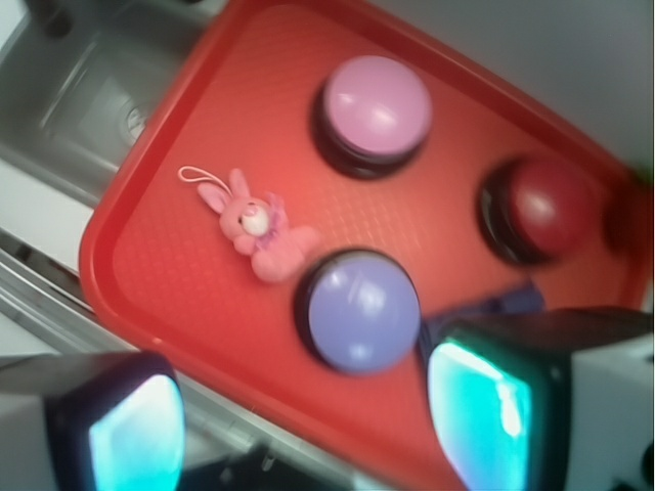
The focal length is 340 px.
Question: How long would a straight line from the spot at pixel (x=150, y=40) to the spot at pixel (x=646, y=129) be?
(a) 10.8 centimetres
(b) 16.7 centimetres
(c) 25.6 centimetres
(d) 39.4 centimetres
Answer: (d)

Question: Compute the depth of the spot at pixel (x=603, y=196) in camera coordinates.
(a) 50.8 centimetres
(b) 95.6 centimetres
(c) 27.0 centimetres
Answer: (c)

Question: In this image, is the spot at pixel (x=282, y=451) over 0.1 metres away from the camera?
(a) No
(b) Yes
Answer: (b)

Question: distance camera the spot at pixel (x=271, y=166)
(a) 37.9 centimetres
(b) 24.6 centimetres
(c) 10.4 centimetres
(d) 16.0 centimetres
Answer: (b)

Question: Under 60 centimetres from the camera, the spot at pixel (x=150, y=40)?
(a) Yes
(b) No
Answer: (a)

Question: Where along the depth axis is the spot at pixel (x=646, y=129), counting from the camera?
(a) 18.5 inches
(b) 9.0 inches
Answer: (b)

